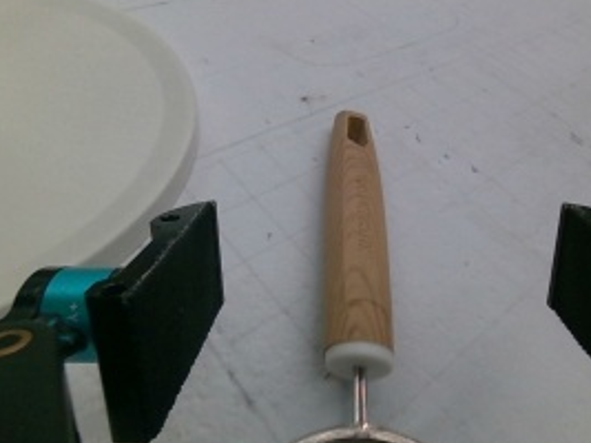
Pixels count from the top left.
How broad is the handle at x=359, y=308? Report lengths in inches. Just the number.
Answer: 0.8
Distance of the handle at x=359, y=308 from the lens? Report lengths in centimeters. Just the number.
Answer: 14.2
